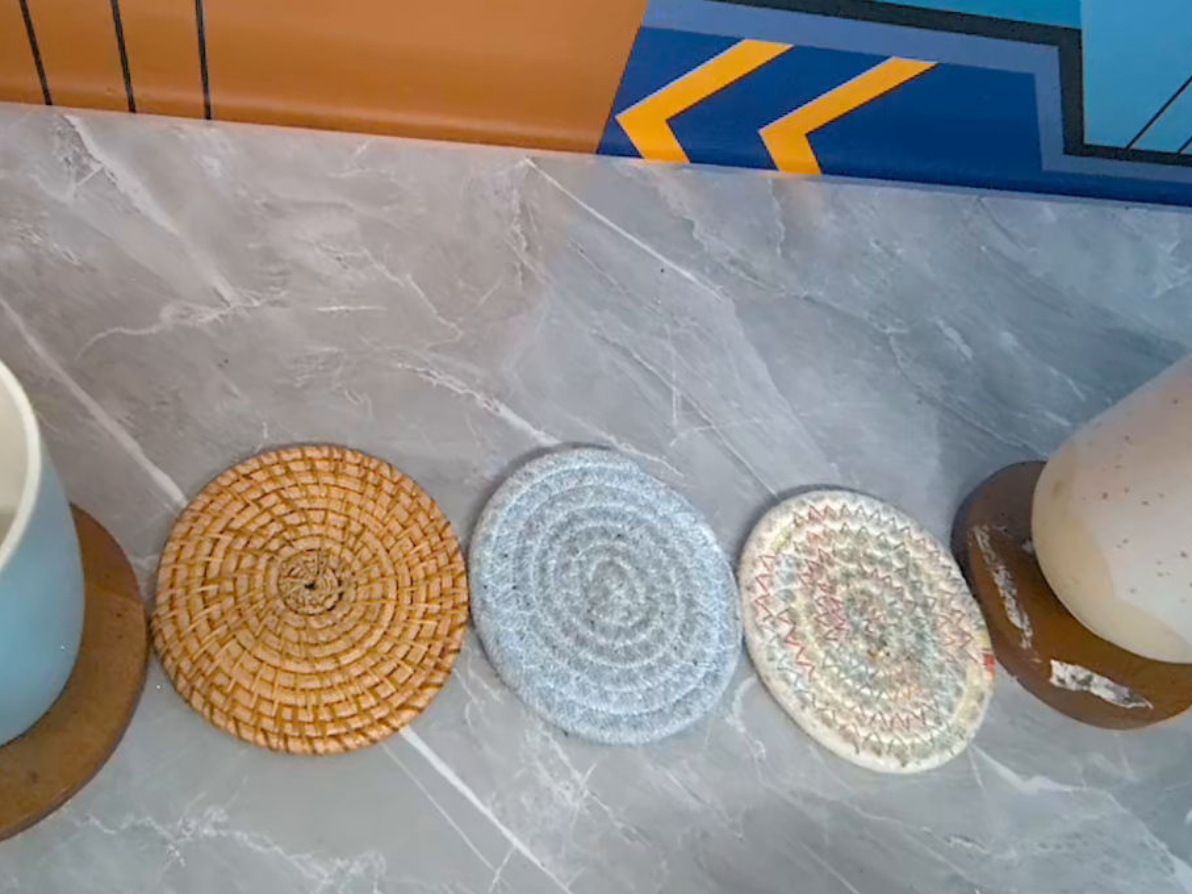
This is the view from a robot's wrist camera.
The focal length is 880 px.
Q1. need width of the rattan coaster near [309, 573]
Use a full sentence.
A1. Width-wise, the rattan coaster near [309, 573] comes in at 105 mm.

Q2. Kindly provide the distance between the rattan coaster near [309, 573] and the wooden disc near [1116, 689]. Use a full sentence.
A2. Between the rattan coaster near [309, 573] and the wooden disc near [1116, 689], the distance is 313 mm.

Q3. what depth is the rattan coaster near [309, 573] at
Use a full sentence.
A3. The camera sees the rattan coaster near [309, 573] at a depth of 309 mm.

